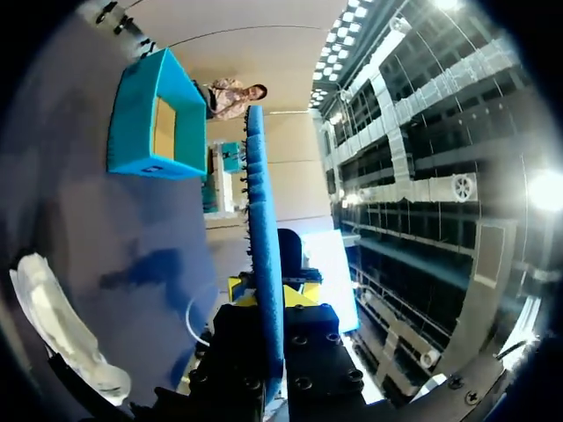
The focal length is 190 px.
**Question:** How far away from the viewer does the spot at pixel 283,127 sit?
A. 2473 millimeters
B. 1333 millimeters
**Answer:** A.

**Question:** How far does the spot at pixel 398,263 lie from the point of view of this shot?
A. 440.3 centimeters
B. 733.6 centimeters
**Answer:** A.

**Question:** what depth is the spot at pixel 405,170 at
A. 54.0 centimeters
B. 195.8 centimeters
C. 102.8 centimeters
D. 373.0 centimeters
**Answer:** D.

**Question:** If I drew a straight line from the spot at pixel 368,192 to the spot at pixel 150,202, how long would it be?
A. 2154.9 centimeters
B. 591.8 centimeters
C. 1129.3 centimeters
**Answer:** B.

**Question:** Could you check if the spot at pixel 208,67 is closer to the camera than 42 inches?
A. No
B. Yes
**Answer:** A.

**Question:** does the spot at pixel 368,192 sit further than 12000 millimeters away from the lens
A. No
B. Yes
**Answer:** A.

